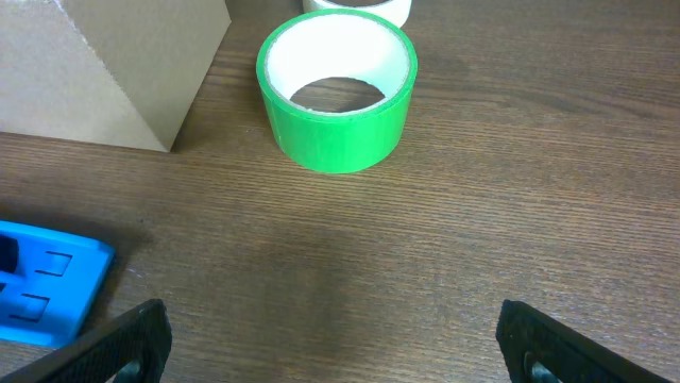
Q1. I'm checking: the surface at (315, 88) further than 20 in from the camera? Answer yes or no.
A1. no

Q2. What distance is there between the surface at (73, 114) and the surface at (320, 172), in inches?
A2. Straight line: 5.8 in.

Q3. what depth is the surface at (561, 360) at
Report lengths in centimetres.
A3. Around 7.0 cm.

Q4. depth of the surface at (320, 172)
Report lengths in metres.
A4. The surface at (320, 172) sits about 0.216 m away.

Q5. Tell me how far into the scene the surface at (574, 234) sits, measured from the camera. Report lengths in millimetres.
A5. I'd estimate 194 mm.

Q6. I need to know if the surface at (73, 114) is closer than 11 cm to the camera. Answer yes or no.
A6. no

